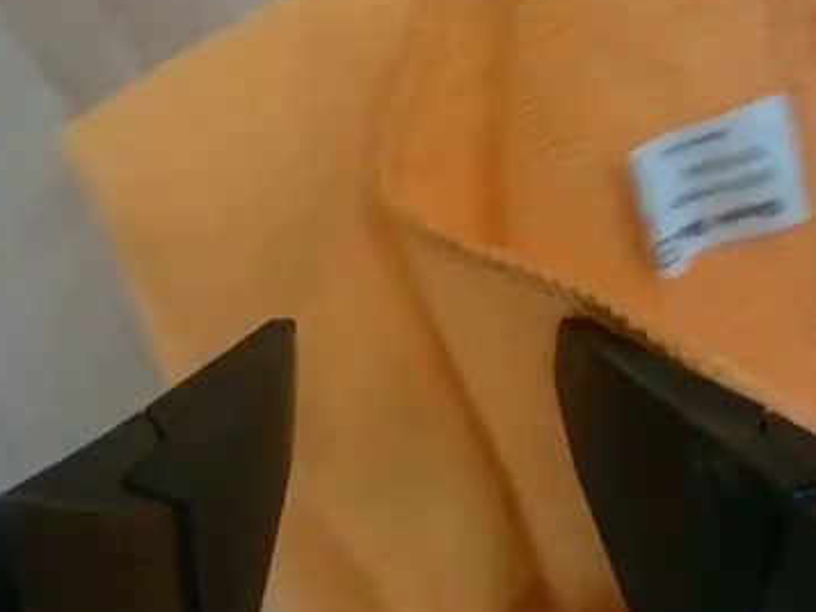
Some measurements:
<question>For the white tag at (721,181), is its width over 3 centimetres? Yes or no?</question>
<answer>No.</answer>
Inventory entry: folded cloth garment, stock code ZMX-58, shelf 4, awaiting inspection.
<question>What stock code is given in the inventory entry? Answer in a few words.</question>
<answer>ZMX-58</answer>
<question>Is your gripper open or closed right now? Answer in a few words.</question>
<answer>It is open.</answer>
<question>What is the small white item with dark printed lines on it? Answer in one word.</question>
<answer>Label</answer>
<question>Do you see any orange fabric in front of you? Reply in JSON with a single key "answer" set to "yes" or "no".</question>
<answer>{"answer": "yes"}</answer>
